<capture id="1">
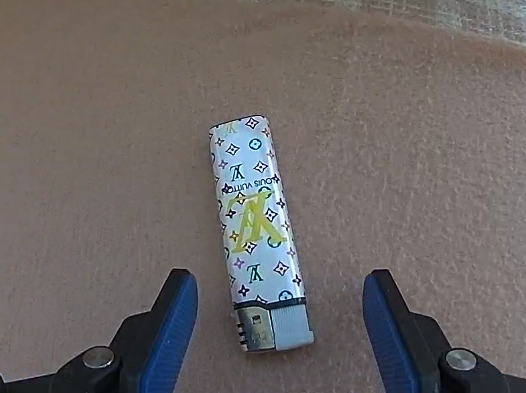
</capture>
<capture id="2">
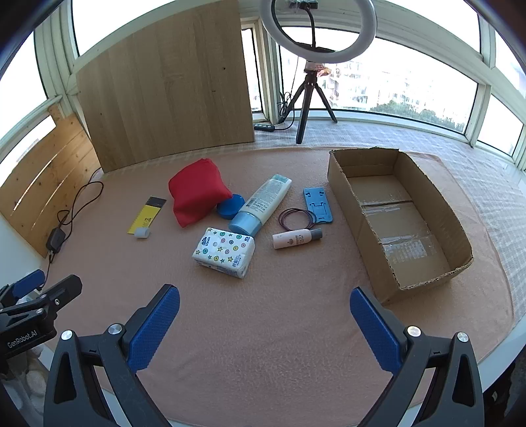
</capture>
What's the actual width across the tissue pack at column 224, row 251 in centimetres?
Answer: 5.6 cm.
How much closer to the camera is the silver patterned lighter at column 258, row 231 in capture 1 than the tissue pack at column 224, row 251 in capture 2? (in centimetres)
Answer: 13.2 cm.
